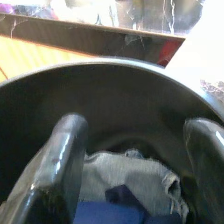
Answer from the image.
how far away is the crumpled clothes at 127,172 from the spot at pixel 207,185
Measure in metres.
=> 0.217 metres
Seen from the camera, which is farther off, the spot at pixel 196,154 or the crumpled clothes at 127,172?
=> the crumpled clothes at 127,172
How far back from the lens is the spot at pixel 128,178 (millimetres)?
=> 275 millimetres
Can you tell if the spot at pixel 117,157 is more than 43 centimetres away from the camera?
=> no
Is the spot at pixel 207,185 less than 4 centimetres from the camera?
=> no
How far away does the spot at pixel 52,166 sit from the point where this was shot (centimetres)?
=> 6.1 centimetres
